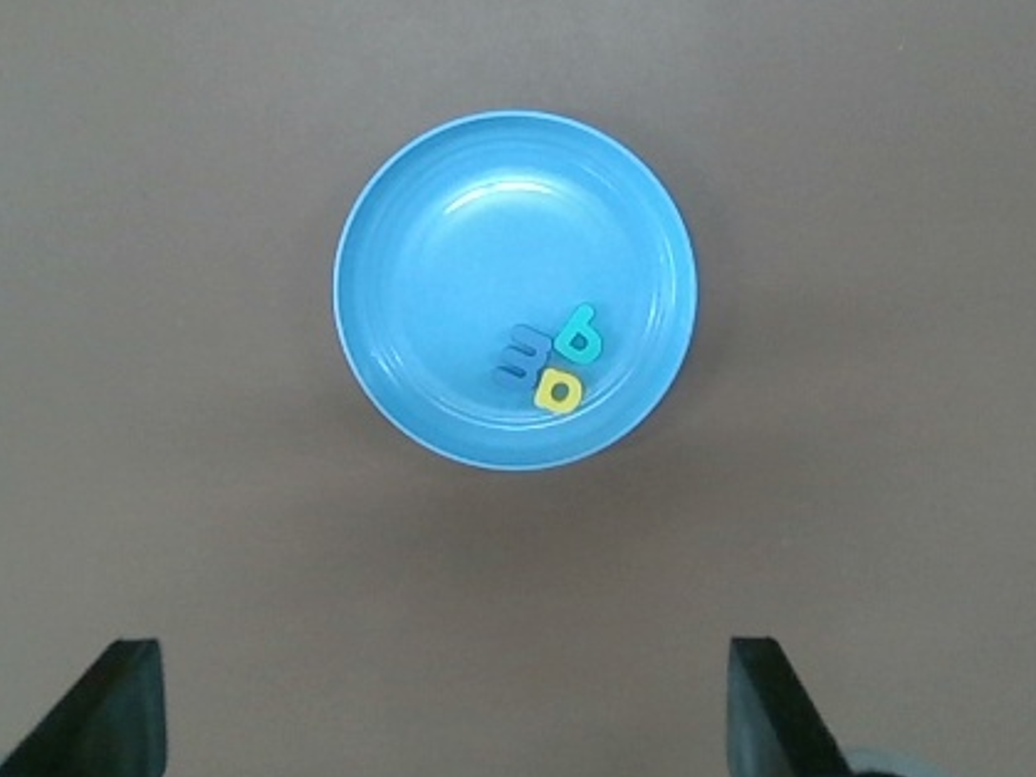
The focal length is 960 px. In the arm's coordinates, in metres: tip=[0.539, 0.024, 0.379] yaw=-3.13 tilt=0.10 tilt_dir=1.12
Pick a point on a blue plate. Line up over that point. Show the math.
Blue plate: pixel (515, 288)
Where the gripper would land: (521, 288)
Offset right in the image ≈ -0.003 m
Offset up in the image ≈ 0.001 m
Image right, in the arm's axes = (cos(yaw), sin(yaw)) = (cos(-3.13), sin(-3.13)) = (-1.000, -0.012)
Image up, in the arm's axes = (-sin(yaw), cos(yaw)) = (0.012, -1.000)
Move = offset right × image right + offset up × image up = -0.003 × (-1.000, -0.012) + 0.001 × (0.012, -1.000) = (0.003, -0.001) m
Target = tip + move = (0.539, 0.024) + (0.003, -0.001) = (0.542, 0.023) m
Length of the move = √(0.003² + (-0.001)²) = 0.003 m
Lined up before the move (within 0.02 m)? 0.003 < 0.02, so yes
